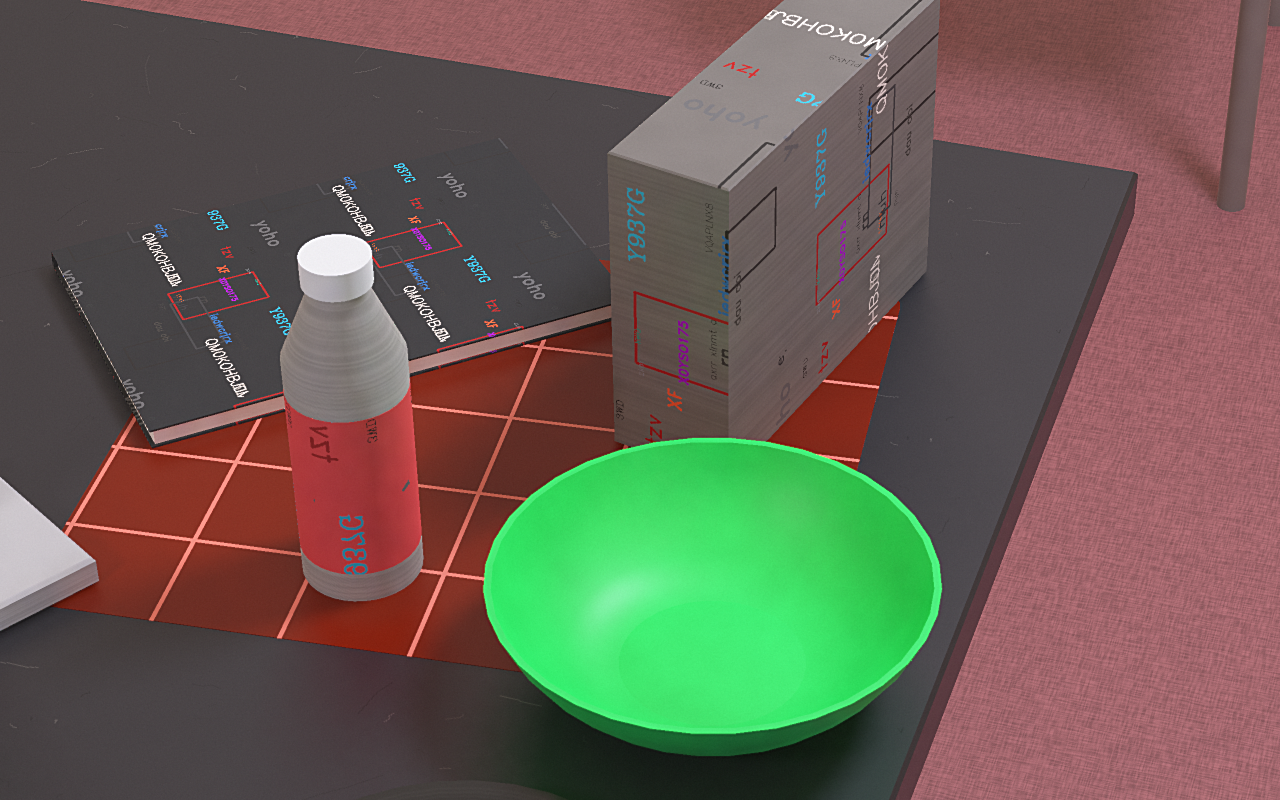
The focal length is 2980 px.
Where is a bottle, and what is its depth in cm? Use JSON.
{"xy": [350, 429], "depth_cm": 122.5}
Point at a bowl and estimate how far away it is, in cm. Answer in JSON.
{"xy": [712, 593], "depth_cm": 127.4}
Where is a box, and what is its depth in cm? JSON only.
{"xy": [770, 217], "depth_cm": 129.3}
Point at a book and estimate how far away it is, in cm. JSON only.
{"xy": [240, 292], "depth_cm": 145.2}
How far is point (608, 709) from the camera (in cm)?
121.2
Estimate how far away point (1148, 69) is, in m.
3.159
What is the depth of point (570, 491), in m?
1.268
